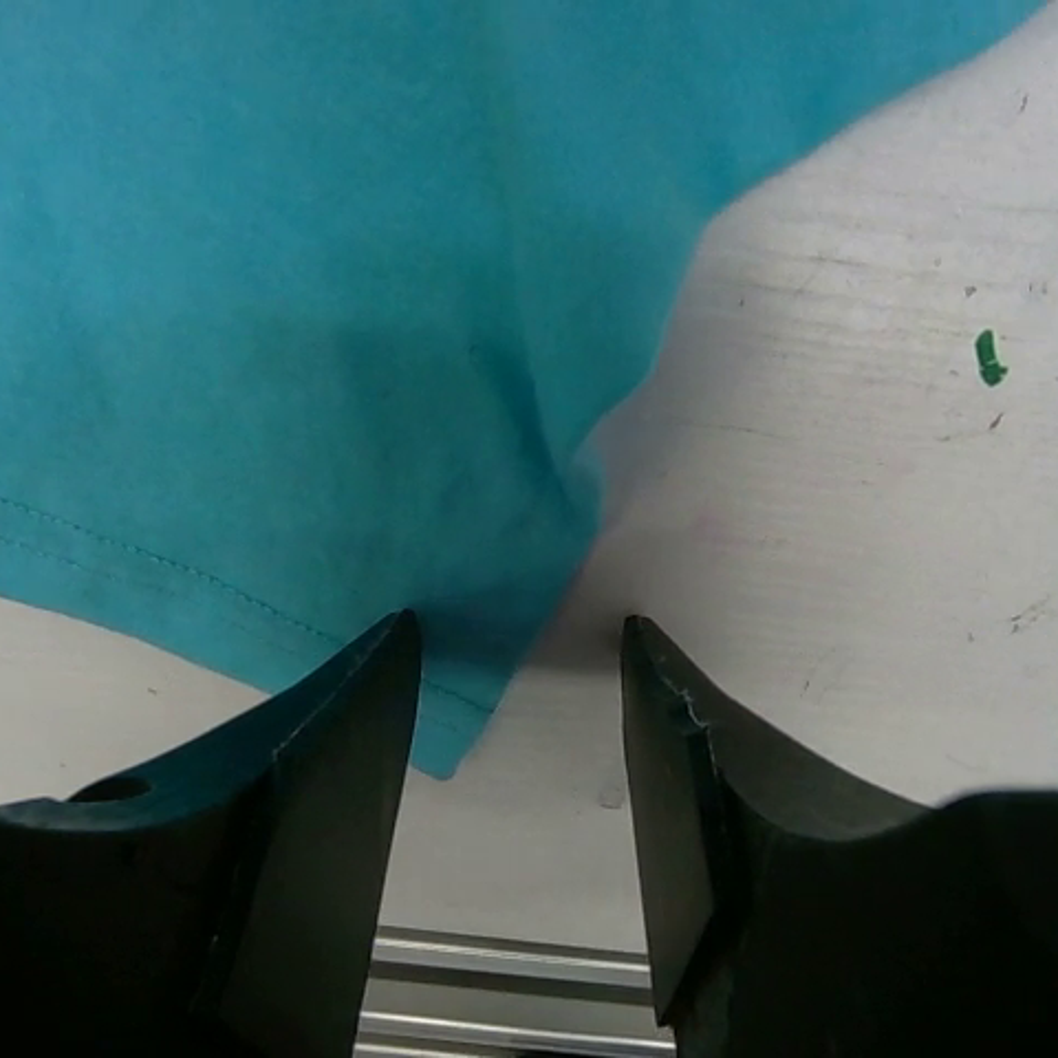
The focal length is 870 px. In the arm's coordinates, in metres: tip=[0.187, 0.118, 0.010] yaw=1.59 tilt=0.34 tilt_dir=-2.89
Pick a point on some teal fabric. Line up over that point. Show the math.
Teal fabric: at (256, 303)
Spot straight below the gripper: (518, 633)
Error right in the picture ≈ -0.035 m
Error up in the picture ≈ 0.058 m
Picture right, in the arm's axes = (cos(yaw), sin(yaw)) = (cos(1.59), sin(1.59)) = (-0.019, 1.000)
Picture up, in the arm's axes = (-sin(yaw), cos(yaw)) = (-1.000, -0.019)
Move = error right * picture right + error up * picture up = -0.035 * (-0.019, 1.000) + 0.058 * (-1.000, -0.019) = (-0.057, -0.036) m
New position = tip + move = (0.187, 0.118) + (-0.057, -0.036) = (0.130, 0.082) m
Distance to move = sqrt((-0.057)^2 + (-0.036)^2) = 0.067 m
Lined up to begin with (within 0.02 m)? 0.067 >= 0.02, so no
